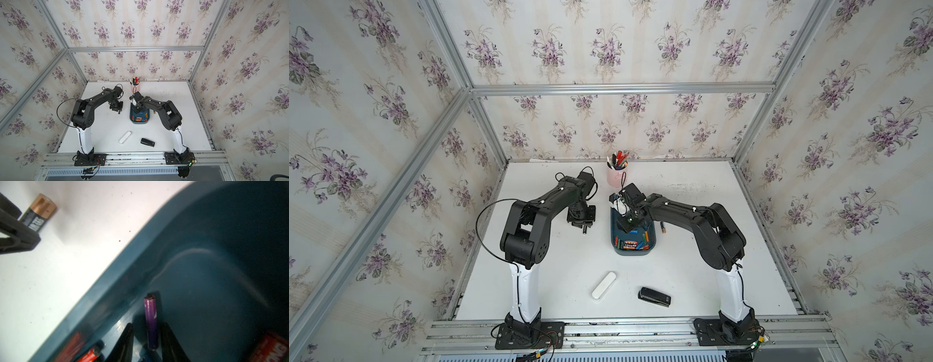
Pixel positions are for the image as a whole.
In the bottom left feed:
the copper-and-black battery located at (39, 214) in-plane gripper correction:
Left 4 inches and up 4 inches.
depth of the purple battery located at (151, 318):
4 inches.
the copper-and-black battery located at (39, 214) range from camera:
4 inches.
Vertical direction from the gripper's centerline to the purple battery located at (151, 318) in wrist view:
Up.
